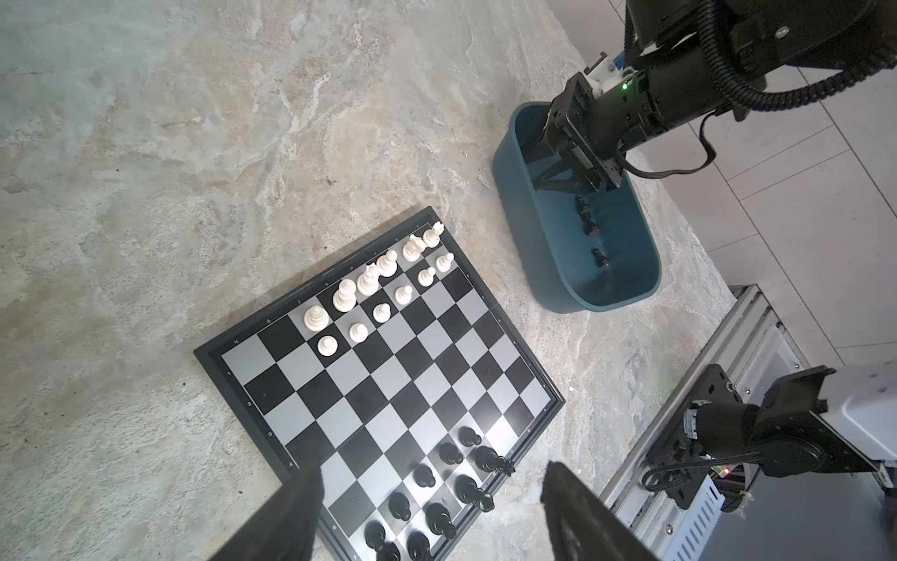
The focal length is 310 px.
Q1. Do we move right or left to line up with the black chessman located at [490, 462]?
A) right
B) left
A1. A)

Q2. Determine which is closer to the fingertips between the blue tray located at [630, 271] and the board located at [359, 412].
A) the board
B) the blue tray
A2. A)

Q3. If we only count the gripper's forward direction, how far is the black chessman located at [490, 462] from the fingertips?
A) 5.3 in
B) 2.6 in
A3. A)

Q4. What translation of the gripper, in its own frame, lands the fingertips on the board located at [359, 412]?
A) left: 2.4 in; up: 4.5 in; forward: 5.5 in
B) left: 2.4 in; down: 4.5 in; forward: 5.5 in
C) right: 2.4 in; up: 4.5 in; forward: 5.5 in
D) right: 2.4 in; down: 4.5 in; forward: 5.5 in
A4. B)

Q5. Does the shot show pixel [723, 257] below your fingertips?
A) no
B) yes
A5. A)

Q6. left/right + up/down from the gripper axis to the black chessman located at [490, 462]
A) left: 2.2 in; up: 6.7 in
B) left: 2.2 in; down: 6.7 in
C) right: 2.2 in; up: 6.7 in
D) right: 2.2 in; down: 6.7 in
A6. D)

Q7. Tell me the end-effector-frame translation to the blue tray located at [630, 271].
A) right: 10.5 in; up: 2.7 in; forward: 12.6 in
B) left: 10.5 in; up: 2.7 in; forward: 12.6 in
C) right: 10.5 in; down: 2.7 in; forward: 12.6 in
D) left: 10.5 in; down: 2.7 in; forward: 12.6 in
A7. C)

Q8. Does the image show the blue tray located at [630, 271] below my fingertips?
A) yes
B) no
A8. B)

